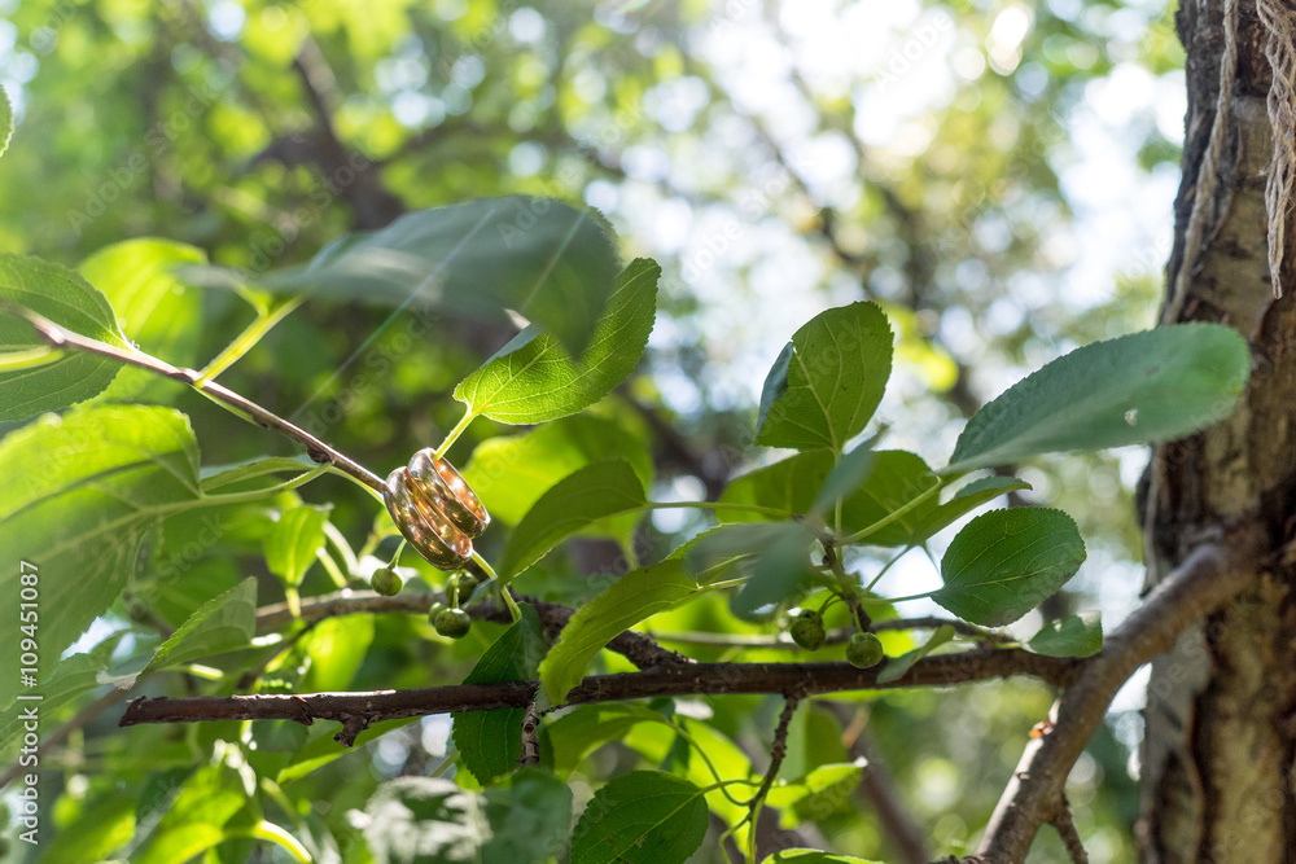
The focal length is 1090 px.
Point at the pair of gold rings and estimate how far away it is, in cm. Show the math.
Position in the image: (434, 509)
Endpoints: (407, 465), (467, 562)
Apparent span = sqrt((467 - 407)**2 + (562 - 465)**2) = 114 px
Physical span ~ 2.0 cm
Depth = focal length * physical span / apparent span = 1090 * 2.0 / 114 = 19.1 cm
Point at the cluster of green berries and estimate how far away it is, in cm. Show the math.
Position in the image: (438, 612)
Endpoints: (370, 577), (472, 621)
Apparent span = sqrt((472 - 370)**2 + (621 - 577)**2) = 111 px
Physical span ~ 2.2 cm
Depth = focal length * physical span / apparent span = 1090 * 2.2 / 111 = 21.6 cm
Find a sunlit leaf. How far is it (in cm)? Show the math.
Position in the image: (476, 262)
Endpoints: (250, 277), (620, 266)
Apparent span = sqrt((620 - 250)**2 + (277 - 266)**2) = 370 px
Physical span ~ 4.8 cm
Depth = focal length * physical span / apparent span = 1090 * 4.8 / 370 = 14.1 cm
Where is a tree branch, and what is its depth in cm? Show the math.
Position in the image: (594, 693)
Endpoints: (127, 719), (1080, 661)
Apparent span = sqrt((1080 - 127)**2 + (719 - 661)**2) = 955 px
Physical span ~ 18.3 cm
Depth = focal length * physical span / apparent span = 1090 * 18.3 / 955 = 20.9 cm
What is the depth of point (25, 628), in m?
0.190
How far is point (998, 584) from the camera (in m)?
0.206
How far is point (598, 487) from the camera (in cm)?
17.7
